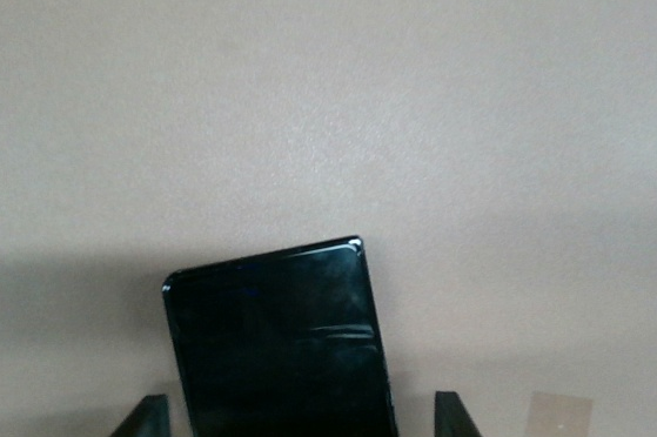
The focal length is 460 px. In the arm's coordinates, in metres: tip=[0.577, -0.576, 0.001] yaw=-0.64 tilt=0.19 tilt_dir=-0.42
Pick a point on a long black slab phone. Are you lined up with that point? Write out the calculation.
Long black slab phone: pixel (287, 378)
Going straight down, the gripper lands at: (304, 402)
Gap right in the picture: about -0.006 m
Gap up in the picture: about 0.014 m
Picture right, in the arm's axes = (cos(yaw), sin(yaw)) = (cos(-0.64), sin(-0.64)) = (0.802, -0.597)
Picture up, in the arm's axes = (-sin(yaw), cos(yaw)) = (0.597, 0.802)
Move = gap right * picture right + gap up * picture up = -0.006 * (0.802, -0.597) + 0.014 * (0.597, 0.802) = (0.004, 0.015) m
Target = tip + move = (0.577, -0.576) + (0.004, 0.015) = (0.581, -0.561) m
Distance to move = sqrt(0.004^2 + 0.015^2) = 0.016 m
Lined up (within 0.02 m)? 0.016 < 0.02, so yes
